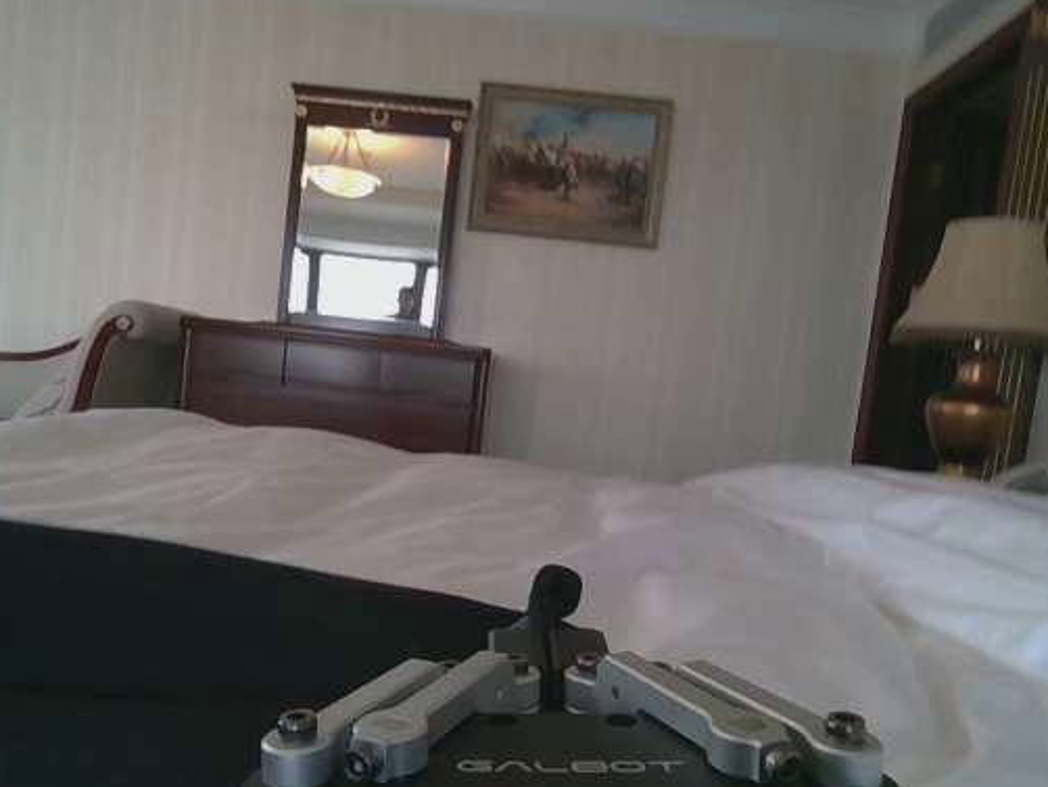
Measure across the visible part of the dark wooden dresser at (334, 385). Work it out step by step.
Physical span ≈ 114.2 cm
Opposite edges: (181, 370), (484, 401)
Span in pixels = √((484 − 181)² + (401 − 370)²) = 305 px
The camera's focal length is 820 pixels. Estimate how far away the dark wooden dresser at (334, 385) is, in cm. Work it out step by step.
Depth = focal length × physical span ÷ span in pixels = 820 × 114.2 ÷ 305 = 307.0 cm
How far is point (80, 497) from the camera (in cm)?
71.3
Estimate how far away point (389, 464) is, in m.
1.227
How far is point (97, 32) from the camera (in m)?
3.432
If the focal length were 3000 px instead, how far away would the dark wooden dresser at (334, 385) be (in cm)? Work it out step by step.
Depth = focal length × physical span ÷ span in pixels = 3000 × 114.2 ÷ 305 = 1123.3 cm
